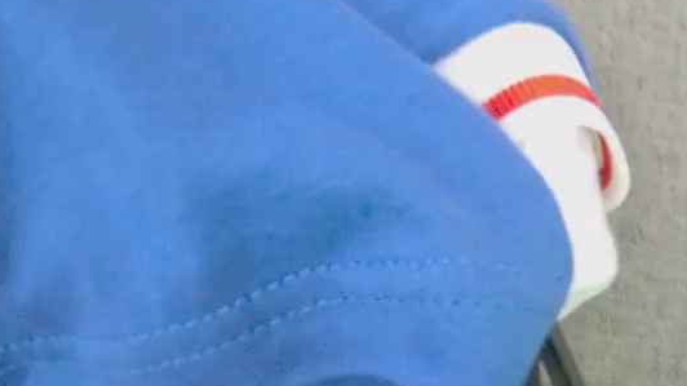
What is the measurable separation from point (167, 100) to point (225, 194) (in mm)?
19

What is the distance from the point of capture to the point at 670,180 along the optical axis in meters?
0.147

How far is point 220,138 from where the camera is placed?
0.108 metres

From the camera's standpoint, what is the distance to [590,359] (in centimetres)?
14.3

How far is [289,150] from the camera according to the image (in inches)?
4.06

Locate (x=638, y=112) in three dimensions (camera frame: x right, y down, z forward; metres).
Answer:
(0.073, -0.021, 0.150)

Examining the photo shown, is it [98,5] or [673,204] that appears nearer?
[98,5]

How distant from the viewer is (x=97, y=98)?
11.7 centimetres

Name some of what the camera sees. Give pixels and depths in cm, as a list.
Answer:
- garment (103, 162): 11.6 cm

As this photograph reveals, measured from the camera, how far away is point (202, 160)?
0.109 m

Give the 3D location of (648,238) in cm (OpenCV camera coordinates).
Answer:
(7.4, 1.1, 14.6)

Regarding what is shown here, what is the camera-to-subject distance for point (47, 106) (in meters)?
0.122

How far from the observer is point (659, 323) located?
0.468 ft

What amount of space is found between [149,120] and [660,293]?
0.383ft

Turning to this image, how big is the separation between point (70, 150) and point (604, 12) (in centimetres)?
12.2
